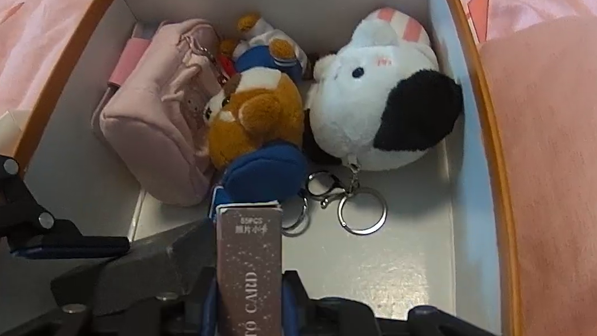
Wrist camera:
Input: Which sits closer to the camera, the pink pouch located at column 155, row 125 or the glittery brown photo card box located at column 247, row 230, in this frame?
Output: the glittery brown photo card box
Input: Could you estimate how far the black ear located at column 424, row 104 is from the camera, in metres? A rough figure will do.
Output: 0.19 m
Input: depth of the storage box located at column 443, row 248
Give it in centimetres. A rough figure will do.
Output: 22 cm
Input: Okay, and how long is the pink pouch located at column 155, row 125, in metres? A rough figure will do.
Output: 0.11 m
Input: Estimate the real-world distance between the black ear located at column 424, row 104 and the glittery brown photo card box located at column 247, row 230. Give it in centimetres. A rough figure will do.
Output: 11 cm
